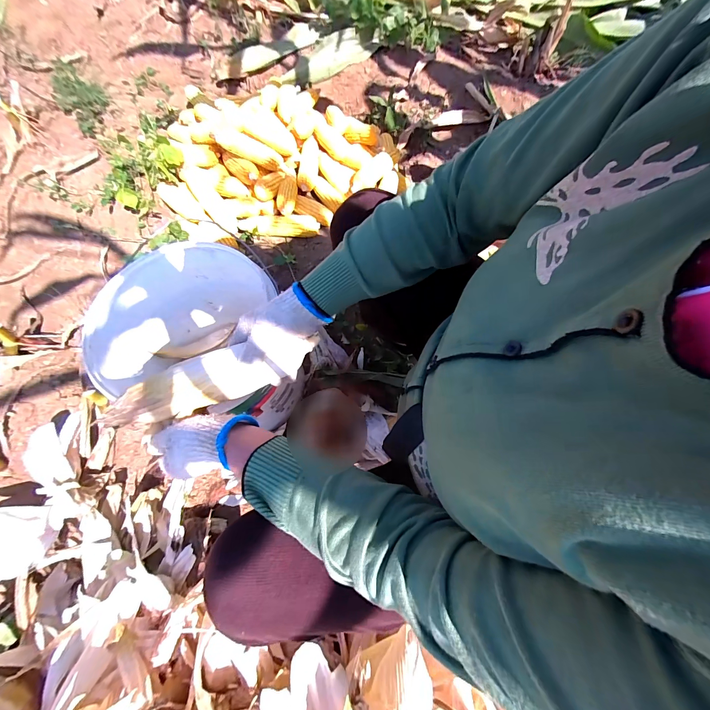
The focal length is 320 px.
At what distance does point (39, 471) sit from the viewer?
0.639 meters

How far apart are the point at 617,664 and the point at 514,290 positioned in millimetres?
204

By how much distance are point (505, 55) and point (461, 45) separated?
0.180 meters

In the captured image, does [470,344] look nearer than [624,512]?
No

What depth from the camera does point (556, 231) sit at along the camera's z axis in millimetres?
214

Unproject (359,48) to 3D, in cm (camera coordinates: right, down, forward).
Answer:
(1.7, -114.0, 118.9)

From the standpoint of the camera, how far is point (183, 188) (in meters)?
0.894

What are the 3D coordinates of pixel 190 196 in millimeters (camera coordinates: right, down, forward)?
(-455, -437, 884)

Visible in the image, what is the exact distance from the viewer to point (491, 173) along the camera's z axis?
0.286 metres

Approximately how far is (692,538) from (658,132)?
7.78 inches

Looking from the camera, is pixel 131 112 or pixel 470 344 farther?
pixel 131 112

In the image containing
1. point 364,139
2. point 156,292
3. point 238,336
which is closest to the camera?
point 238,336

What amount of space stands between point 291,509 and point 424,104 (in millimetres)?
1323

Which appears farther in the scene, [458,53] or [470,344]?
[458,53]

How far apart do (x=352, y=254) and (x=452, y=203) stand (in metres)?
0.117

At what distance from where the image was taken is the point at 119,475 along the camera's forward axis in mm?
706

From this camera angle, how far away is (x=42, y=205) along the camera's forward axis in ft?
3.289

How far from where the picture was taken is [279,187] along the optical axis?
844 millimetres

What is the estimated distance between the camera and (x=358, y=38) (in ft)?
3.830

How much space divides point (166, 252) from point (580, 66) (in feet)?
4.776

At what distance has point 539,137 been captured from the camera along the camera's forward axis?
0.246 m

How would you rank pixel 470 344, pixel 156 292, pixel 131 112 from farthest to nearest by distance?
1. pixel 131 112
2. pixel 156 292
3. pixel 470 344

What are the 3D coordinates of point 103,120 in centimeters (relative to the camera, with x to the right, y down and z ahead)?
(-89.7, -83.5, 113.8)
